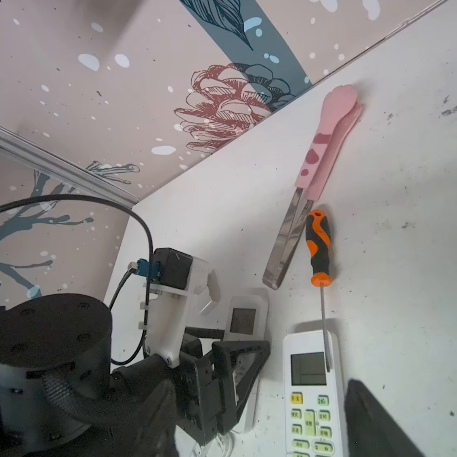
Judging by the photo, are the gripper fingertips left of the white remote control near (317, 451) or right of it?
Left.
Is the gripper located left or right of the screwdriver near (317, 227) in the camera view?
Left.
Should the gripper move down or up in the image to stay away from the white remote control near (317, 451)?
Up.
Image-space vertical direction of the screwdriver near (317, 227) relative to the white remote control near (317, 451): up or down?
Up.
